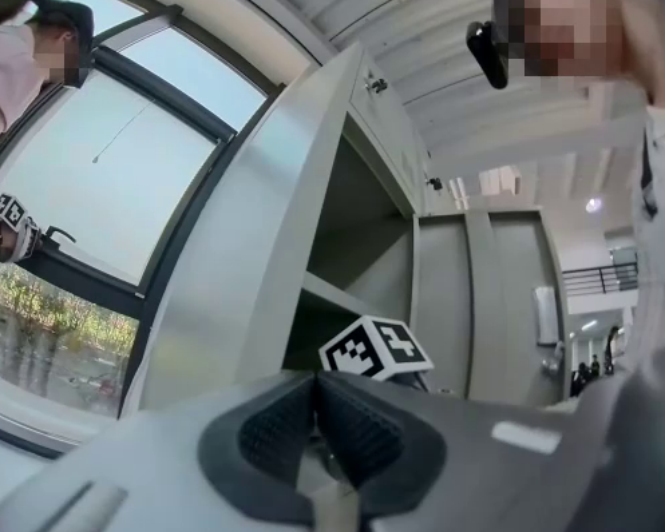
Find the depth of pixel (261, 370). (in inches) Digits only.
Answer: 4.1
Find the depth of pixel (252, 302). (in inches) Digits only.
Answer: 4.3
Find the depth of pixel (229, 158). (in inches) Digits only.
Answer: 30.2
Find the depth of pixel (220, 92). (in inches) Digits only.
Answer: 31.8
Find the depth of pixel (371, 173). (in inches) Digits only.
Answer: 13.0
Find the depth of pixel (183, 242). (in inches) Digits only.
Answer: 23.8
